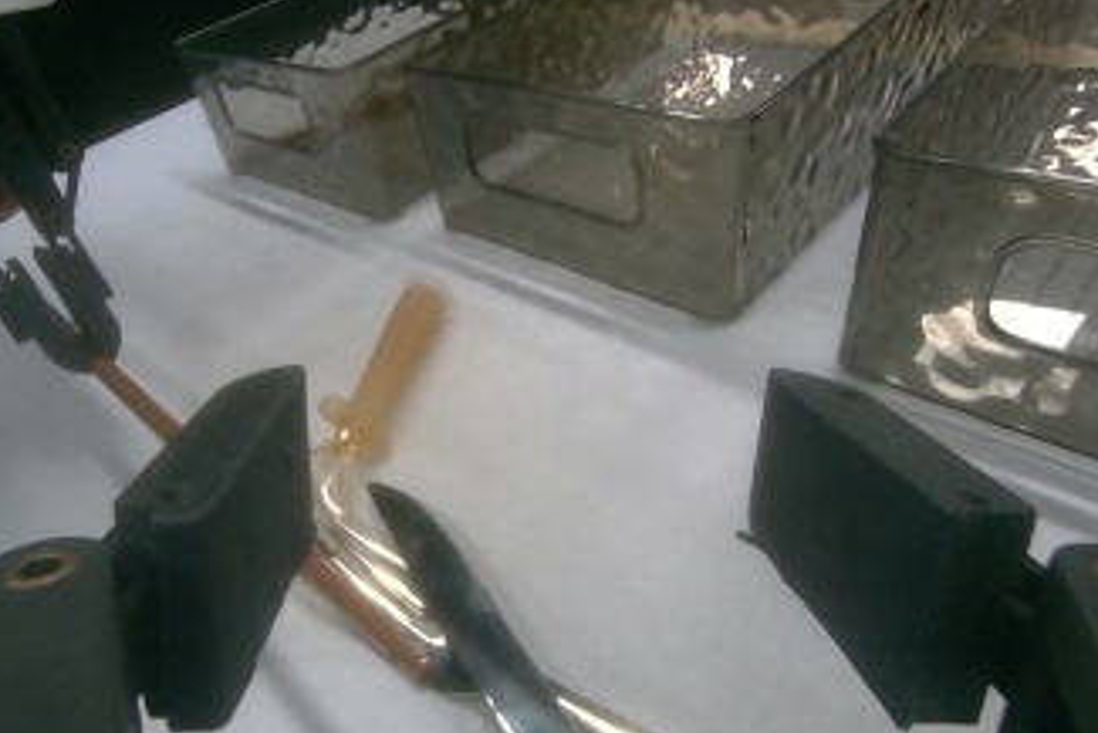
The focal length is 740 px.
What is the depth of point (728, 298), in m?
0.253
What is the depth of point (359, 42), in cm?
48.7
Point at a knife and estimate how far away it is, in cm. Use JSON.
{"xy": [518, 690], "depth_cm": 17.5}
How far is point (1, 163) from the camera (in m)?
0.225
